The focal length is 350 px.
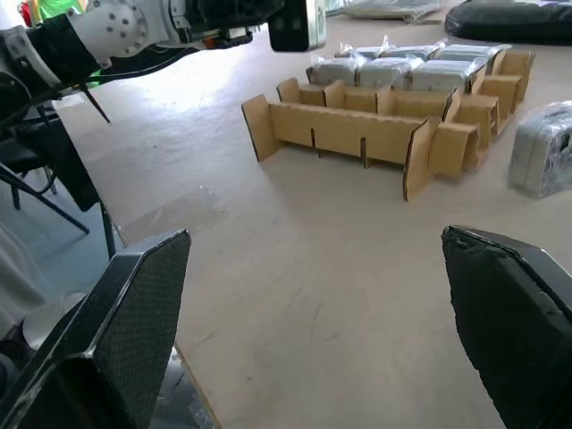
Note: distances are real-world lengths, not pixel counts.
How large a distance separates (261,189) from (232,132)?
12.7cm

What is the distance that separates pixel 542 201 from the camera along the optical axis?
20.6cm

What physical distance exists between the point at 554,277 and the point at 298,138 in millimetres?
247

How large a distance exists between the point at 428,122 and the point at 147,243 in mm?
179

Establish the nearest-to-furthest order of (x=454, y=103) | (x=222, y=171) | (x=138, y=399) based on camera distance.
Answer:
(x=138, y=399) → (x=454, y=103) → (x=222, y=171)

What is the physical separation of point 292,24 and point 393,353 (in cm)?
24.3

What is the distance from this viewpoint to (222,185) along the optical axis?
0.979 feet

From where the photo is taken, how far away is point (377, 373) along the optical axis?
14.7 cm

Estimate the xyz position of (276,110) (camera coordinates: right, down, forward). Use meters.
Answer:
(-0.005, -0.088, 0.299)

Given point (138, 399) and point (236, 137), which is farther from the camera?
point (236, 137)

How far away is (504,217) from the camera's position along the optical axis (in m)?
0.20

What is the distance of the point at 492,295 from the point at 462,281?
1.3cm

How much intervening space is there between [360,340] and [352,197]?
113mm

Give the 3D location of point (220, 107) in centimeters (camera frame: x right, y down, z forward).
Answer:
(-8.0, -13.7, 45.4)

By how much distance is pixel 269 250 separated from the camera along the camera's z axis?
0.727 feet

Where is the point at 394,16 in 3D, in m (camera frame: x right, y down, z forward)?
(0.195, -0.341, 0.603)

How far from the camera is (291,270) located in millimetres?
204

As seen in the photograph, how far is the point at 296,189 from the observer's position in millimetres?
272

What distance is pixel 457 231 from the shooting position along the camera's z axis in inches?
3.64

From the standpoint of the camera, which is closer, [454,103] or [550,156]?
[550,156]

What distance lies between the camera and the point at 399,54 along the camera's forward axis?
0.32 meters

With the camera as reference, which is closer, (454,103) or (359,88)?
(454,103)

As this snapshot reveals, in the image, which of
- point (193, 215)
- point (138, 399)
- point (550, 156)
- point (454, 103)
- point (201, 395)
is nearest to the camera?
point (138, 399)
